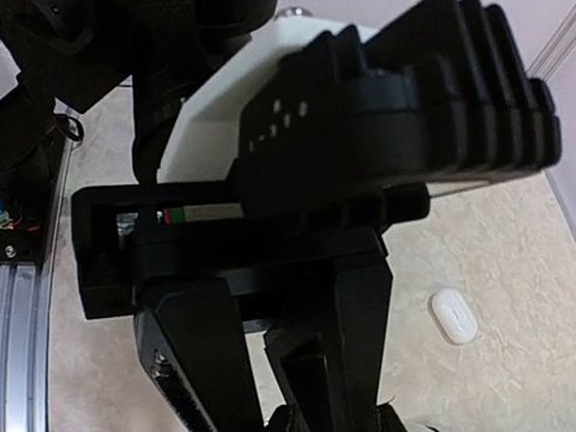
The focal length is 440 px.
Please report the distance between the lens and the spot at pixel [324, 310].
a: 12.2 centimeters b: 17.7 centimeters
a: 12.2 centimeters
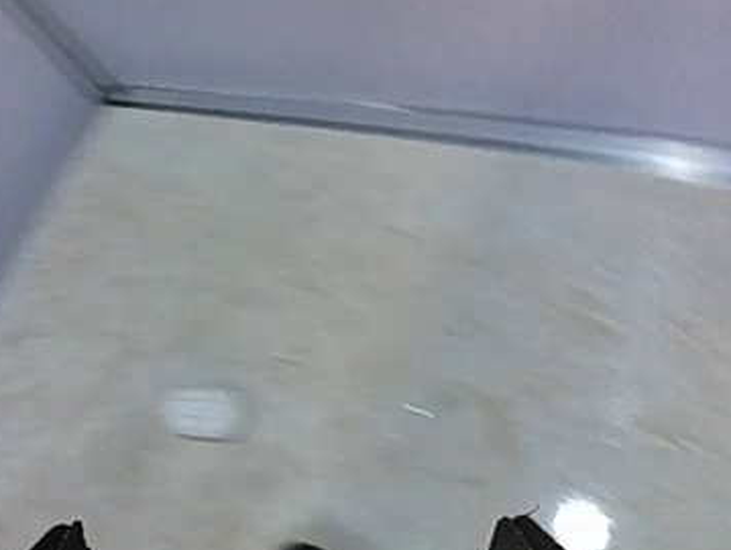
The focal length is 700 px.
Please report the distance between the lens and the spot at pixel [357, 347].
a: 97.1 centimeters b: 25.8 centimeters c: 50.0 centimeters d: 188.3 centimeters
c: 50.0 centimeters
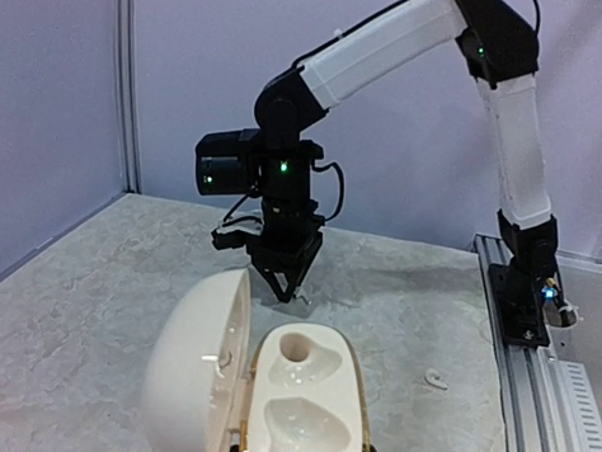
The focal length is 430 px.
Please report the distance between the lens and the spot at pixel [137, 192].
a: 147.9 centimeters b: 94.6 centimeters
b: 94.6 centimeters
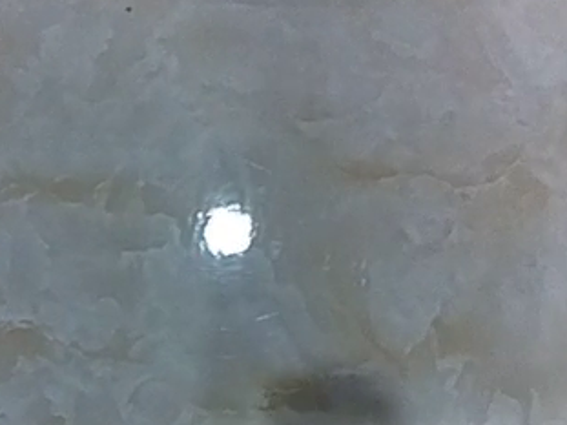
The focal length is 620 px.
Please report the distance between the lens and the spot at pixel [283, 256].
a: 10.6 centimeters b: 19.2 centimeters
b: 19.2 centimeters
